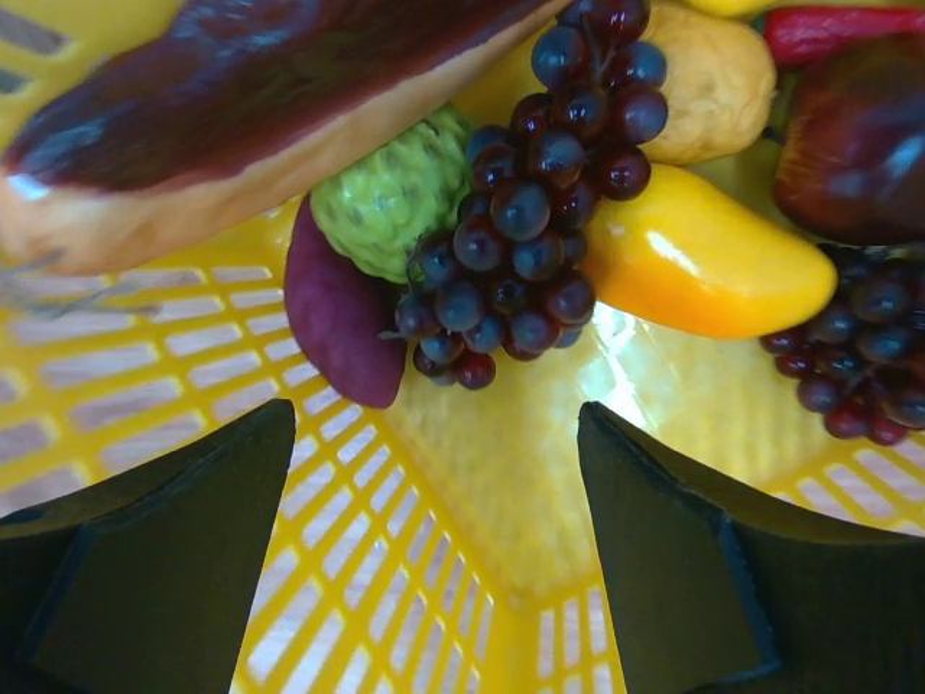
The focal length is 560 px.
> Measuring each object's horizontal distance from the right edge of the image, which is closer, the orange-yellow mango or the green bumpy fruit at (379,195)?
the orange-yellow mango
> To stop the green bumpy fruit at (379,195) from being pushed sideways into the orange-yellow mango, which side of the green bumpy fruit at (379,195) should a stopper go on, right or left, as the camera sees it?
right
